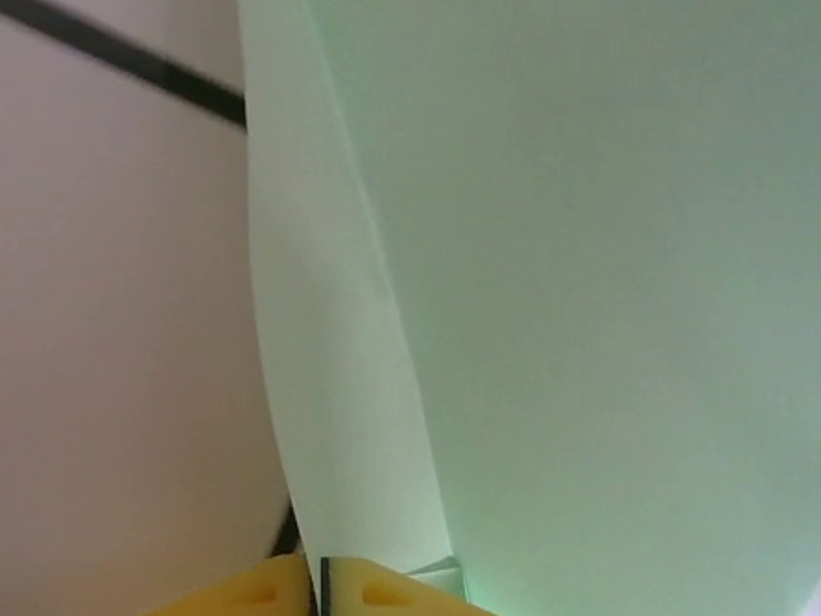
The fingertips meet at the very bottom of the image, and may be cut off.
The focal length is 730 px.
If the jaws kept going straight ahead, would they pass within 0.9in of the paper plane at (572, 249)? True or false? false
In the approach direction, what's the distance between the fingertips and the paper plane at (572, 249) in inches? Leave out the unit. 1.4
